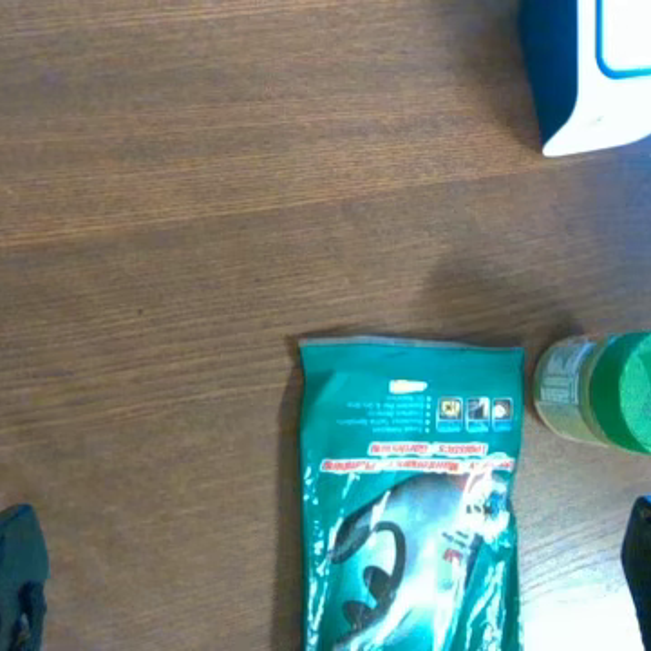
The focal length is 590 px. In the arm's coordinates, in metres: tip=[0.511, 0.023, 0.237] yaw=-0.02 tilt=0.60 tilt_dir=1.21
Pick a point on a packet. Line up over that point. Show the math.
Packet: at (411, 407)
Spot straight below the gripper: (239, 426)
Error right in the image: about 0.097 m
Error up in the image: about 0.012 m
Image right, in the arm's axes = (cos(yaw), sin(yaw)) = (cos(-0.02), sin(-0.02)) = (1.000, -0.020)
Image up, in the arm's axes = (-sin(yaw), cos(yaw)) = (0.020, 1.000)
Move = error right * image right + error up * image up = 0.097 * (1.000, -0.020) + 0.012 * (0.020, 1.000) = (0.097, 0.010) m
New position = tip + move = (0.511, 0.023) + (0.097, 0.010) = (0.608, 0.033) m
Length of the move = sqrt(0.097^2 + 0.010^2) = 0.098 m
Lined up before moving (within 0.02 m)? 0.098 >= 0.02, so no
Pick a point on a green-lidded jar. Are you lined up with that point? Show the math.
Green-lidded jar: at (628, 387)
Spot straight below the gripper: (239, 426)
Error right in the image: about 0.191 m
Error up in the image: about 0.024 m
Image right, in the arm's axes = (cos(yaw), sin(yaw)) = (cos(-0.02), sin(-0.02)) = (1.000, -0.020)
Image up, in the arm's axes = (-sin(yaw), cos(yaw)) = (0.020, 1.000)
Move = error right * image right + error up * image up = 0.191 * (1.000, -0.020) + 0.024 * (0.020, 1.000) = (0.191, 0.020) m
New position = tip + move = (0.511, 0.023) + (0.191, 0.020) = (0.702, 0.043) m
Length of the move = sqrt(0.191^2 + 0.020^2) = 0.192 m
Lined up (within 0.02 m)? 0.192 >= 0.02, so no
